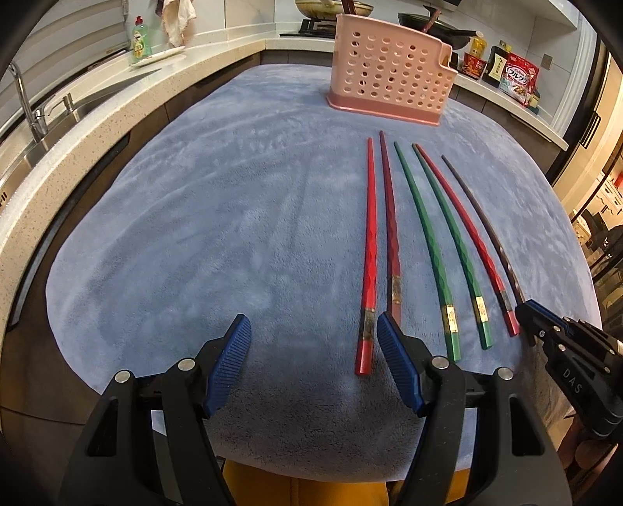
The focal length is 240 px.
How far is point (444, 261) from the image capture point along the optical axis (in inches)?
6.57

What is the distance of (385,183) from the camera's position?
207 millimetres

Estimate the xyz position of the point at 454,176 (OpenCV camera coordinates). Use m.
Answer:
(0.166, -0.088, 0.234)

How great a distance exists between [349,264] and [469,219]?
0.441 ft

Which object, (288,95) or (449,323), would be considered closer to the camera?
(449,323)

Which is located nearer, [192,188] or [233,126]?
[192,188]

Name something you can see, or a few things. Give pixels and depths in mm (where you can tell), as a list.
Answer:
- blue cloth [194,194]: 181 mm
- dark red chopstick [390,225]: 178 mm
- dish soap bottle [139,39]

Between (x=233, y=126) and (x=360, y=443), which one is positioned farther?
(x=233, y=126)

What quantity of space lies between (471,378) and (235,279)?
0.453ft

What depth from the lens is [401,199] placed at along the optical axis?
199 millimetres

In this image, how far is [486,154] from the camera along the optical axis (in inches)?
11.43

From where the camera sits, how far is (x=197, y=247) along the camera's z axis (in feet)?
0.51

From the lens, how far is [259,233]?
0.544 ft

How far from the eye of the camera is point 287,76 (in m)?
0.39

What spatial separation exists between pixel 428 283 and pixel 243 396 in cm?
14.0

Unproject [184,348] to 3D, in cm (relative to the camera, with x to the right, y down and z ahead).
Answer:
(-7.5, 5.6, 11.8)

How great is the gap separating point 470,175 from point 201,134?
1.095 ft

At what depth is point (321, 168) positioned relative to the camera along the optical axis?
0.21m
